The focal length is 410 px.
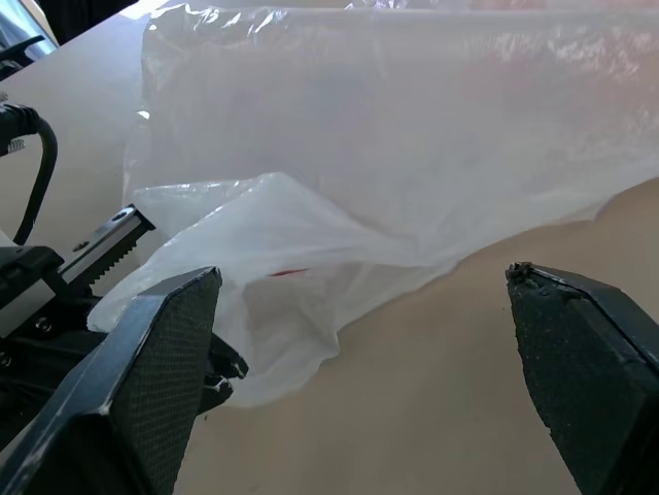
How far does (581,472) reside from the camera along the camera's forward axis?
69 millimetres

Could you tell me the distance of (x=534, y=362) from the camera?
3.37 inches

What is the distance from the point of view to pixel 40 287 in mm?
129

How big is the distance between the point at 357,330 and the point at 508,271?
0.073m

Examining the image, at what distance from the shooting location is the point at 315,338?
0.162 m

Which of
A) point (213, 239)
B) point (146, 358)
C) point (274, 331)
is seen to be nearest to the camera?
point (146, 358)

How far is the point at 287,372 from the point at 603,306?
113 mm

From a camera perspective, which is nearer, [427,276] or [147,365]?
[147,365]

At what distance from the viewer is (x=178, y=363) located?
0.076 meters

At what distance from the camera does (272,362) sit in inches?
6.17

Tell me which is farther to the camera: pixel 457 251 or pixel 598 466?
pixel 457 251

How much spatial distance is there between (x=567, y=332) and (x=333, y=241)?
67mm

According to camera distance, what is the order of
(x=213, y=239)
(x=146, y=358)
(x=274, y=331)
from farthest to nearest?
(x=274, y=331) → (x=213, y=239) → (x=146, y=358)

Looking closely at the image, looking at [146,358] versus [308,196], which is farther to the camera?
[308,196]

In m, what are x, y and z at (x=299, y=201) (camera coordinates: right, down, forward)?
(-0.008, -0.014, 0.123)

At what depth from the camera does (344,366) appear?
153 mm

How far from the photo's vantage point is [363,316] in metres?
0.165

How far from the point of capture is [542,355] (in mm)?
83

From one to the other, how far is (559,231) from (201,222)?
0.127 m

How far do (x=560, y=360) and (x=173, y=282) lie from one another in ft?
0.256

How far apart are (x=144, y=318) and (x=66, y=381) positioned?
14 millimetres

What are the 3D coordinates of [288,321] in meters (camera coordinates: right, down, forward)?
(-0.014, 0.029, 0.162)

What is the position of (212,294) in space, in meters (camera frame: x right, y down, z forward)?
(-0.027, 0.011, 0.098)
